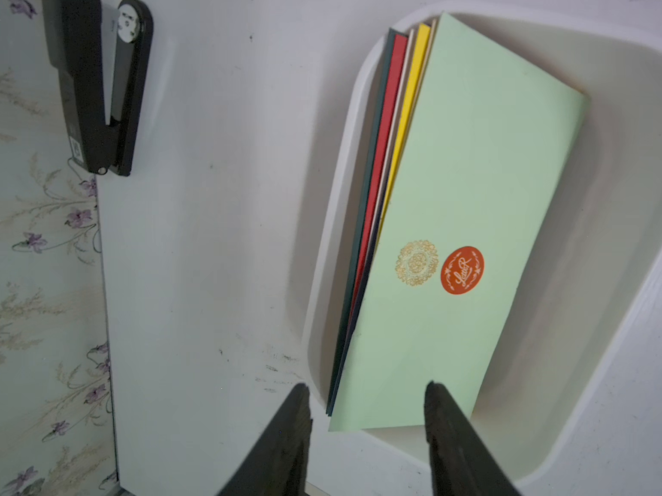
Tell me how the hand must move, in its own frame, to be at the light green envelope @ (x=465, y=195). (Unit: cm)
right by 4.9, then up by 3.5, then forward by 8.6
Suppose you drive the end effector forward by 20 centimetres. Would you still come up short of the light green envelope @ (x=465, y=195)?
No
